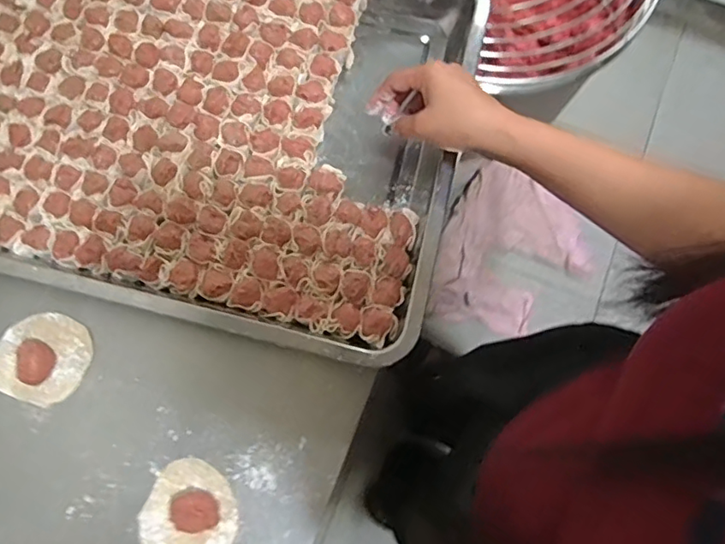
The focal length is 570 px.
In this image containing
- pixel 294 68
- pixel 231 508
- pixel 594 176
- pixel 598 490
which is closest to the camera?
pixel 598 490

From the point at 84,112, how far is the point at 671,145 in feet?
5.498

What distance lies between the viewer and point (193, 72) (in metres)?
0.534

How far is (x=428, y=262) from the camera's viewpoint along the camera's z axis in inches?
19.34

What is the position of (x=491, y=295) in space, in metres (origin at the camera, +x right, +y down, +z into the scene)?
(0.289, 0.051, 1.325)

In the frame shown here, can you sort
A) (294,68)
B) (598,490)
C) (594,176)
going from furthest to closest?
(294,68)
(594,176)
(598,490)

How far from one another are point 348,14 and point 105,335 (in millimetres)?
382

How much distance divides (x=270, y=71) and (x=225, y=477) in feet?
1.227

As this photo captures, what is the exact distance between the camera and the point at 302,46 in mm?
546

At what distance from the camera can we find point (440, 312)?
1337 millimetres

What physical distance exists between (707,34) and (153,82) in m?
1.525

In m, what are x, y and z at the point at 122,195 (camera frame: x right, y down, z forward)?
(-0.220, -0.071, 0.504)

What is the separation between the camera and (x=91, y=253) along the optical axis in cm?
48.7

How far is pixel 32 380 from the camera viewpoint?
1.565ft

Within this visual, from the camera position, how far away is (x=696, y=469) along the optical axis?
0.613 ft

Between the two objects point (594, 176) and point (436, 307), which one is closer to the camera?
point (594, 176)

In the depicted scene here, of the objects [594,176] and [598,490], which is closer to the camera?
[598,490]

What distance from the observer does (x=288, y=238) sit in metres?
0.504

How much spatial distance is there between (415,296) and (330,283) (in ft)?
0.241

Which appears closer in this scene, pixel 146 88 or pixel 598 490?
pixel 598 490

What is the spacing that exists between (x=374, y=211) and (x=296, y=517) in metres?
0.271

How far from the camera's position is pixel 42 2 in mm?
539

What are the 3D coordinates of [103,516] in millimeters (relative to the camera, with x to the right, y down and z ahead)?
(-222, 207, 480)
